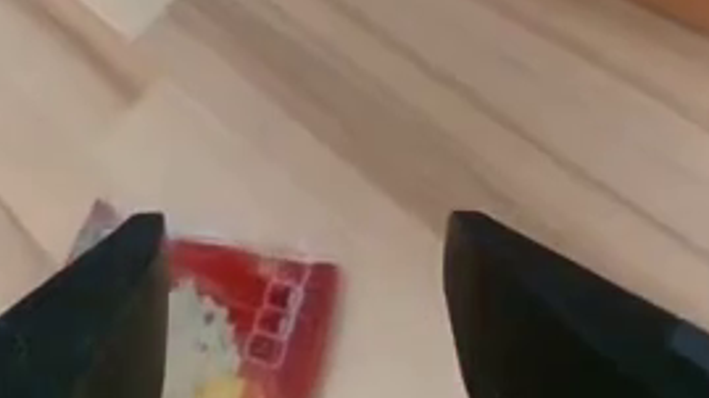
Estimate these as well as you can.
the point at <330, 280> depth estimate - 0.33 m
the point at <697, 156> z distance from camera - 0.33 m
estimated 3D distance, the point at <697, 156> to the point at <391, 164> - 0.11 m
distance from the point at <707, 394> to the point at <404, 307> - 0.26 m
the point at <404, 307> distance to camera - 0.33 m
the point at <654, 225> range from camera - 0.32 m
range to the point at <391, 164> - 0.35 m
